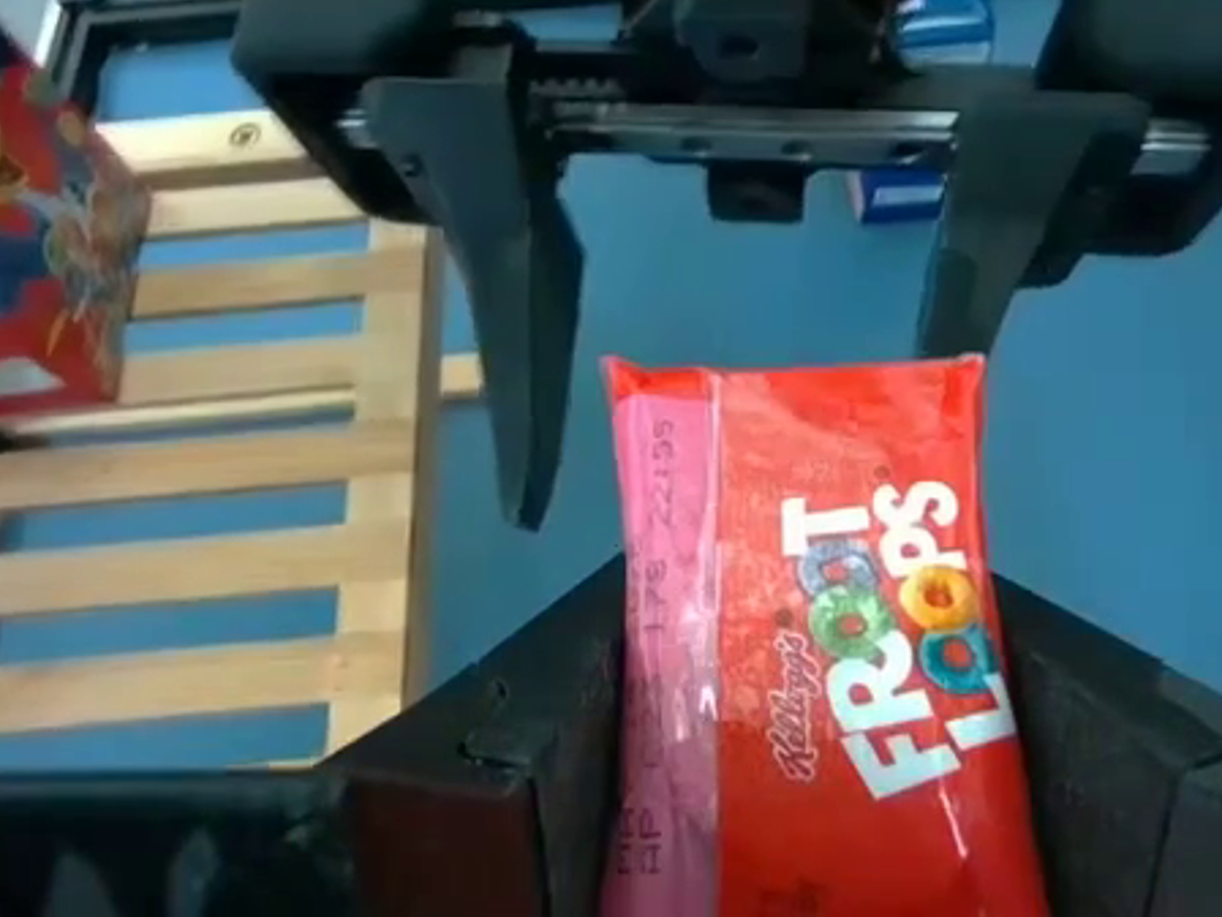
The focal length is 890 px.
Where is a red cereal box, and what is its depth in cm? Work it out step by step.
Location: (823, 771)
Edge pixels: (630, 636), (1000, 636)
Size in the image = 1000 - 630 = 370 px
Actual size ≈ 3.4 cm
Depth = focal length × actual size / size in the image = 890 × 3.4 / 370 = 8.2 cm
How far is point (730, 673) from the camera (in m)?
0.079
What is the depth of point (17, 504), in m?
0.217
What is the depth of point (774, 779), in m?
0.076
